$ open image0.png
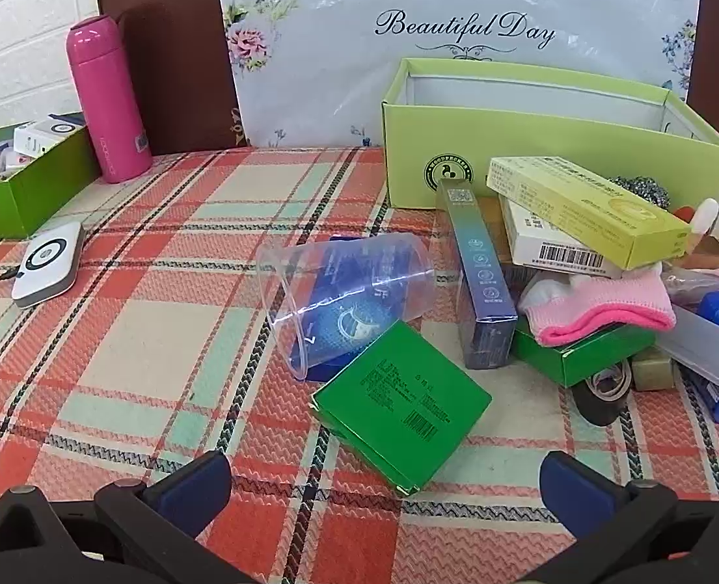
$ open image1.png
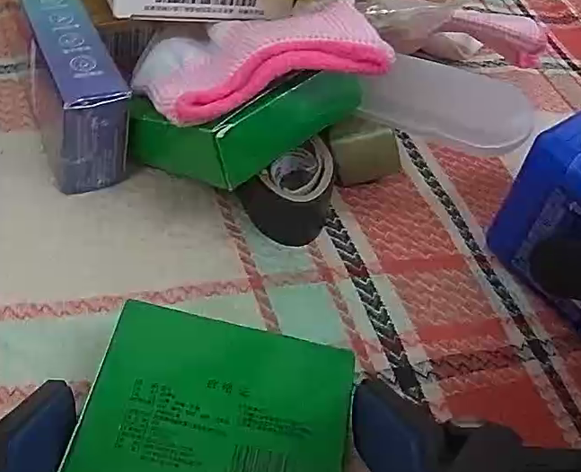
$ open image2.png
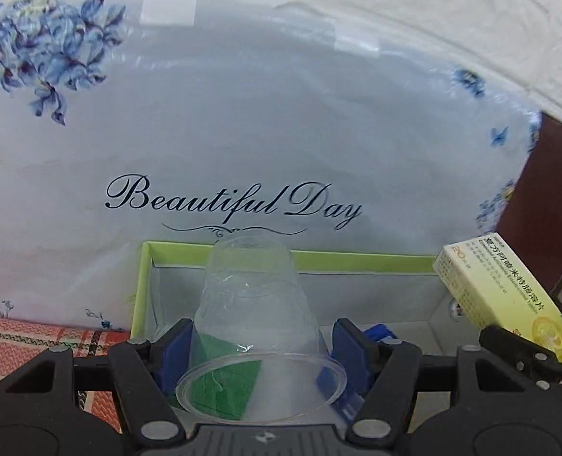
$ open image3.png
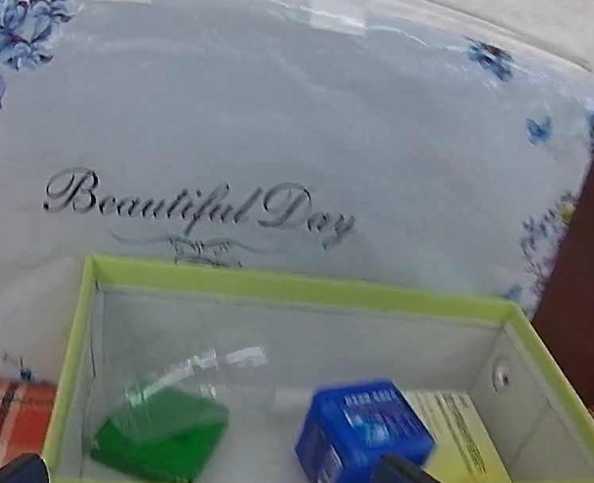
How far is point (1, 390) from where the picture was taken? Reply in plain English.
About 12.8 in.
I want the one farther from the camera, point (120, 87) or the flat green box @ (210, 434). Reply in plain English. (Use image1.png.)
The farther one is point (120, 87).
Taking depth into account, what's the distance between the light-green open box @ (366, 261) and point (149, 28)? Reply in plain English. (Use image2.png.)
Somewhere around 8.6 in.
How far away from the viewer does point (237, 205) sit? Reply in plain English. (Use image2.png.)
Depth: 9.1 in.
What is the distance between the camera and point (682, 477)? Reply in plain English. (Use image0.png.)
Roughly 7.2 in.
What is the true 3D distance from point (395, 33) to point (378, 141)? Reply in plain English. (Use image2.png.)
My estimate is 2.9 in.
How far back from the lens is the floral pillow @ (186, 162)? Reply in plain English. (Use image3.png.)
11.8 in or so.
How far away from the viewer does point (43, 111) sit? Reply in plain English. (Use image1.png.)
8.2 in from the camera.
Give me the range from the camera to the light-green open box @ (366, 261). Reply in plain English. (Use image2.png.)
It's roughly 10.7 in from the lens.
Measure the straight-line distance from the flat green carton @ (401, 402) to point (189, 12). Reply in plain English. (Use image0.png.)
Around 18.2 in.
